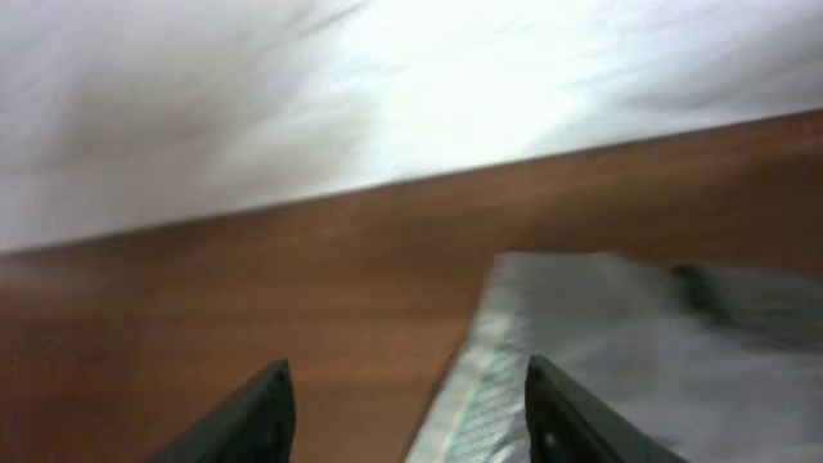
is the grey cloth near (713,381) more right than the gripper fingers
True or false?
true

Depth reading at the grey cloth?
24.1 centimeters

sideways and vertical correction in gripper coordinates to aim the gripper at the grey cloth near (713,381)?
right: 17.6 centimeters; down: 11.2 centimeters

